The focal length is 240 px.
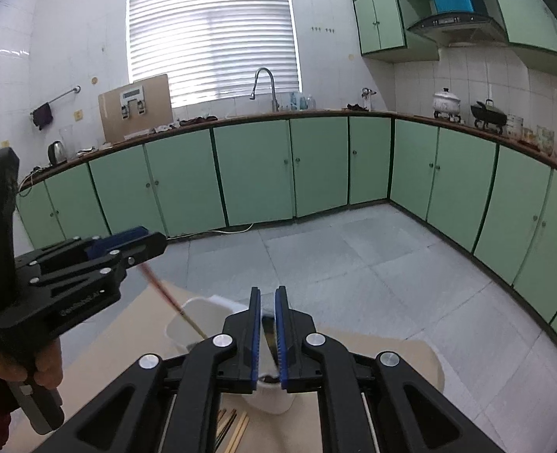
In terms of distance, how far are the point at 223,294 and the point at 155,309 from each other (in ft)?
2.500

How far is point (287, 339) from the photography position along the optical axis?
7.8cm

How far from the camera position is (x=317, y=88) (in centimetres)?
187.1

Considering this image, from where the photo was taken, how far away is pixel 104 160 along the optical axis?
118.6 cm

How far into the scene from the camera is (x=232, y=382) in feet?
0.195

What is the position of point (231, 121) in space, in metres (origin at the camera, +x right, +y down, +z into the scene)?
(-0.276, -0.635, 1.329)

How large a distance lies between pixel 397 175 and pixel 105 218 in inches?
88.03

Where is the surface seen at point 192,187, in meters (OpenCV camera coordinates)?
(-0.546, -0.250, 1.446)

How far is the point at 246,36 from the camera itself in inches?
59.74

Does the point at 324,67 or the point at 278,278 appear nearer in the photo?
the point at 278,278

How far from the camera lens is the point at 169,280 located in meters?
1.245

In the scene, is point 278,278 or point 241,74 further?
point 241,74

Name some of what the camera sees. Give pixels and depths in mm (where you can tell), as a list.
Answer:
- beige tabletop [413, 352]: 287 mm
- container [189, 309]
- dark chopstick [270, 337]

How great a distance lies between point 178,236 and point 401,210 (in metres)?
1.763

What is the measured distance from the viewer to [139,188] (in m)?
1.340

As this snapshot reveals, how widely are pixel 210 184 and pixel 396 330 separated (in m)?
1.319

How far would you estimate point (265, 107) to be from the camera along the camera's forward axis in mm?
1845

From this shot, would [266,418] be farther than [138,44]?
No
